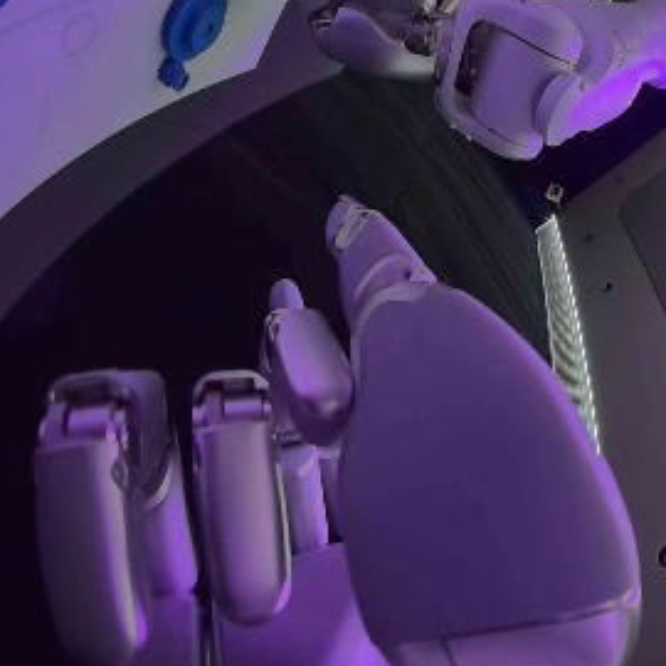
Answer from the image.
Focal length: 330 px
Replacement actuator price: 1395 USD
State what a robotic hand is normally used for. Gripping and handling objects.
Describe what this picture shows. A jointed robot hand under purple light reaches over a dark floor, with a blue gear-like part on a pale surface and another robot limb nearby.
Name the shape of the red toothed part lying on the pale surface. It's round, but blue, not red.
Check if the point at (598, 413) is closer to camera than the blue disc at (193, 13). No.
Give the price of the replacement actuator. 1395 USD
